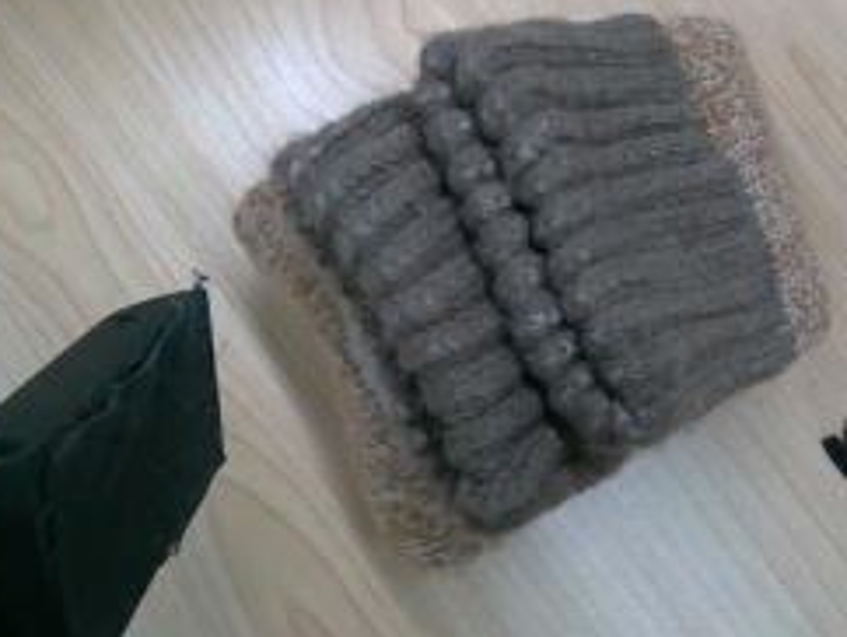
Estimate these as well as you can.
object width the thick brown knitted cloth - 10.8 centimetres
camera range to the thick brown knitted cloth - 13.6 centimetres
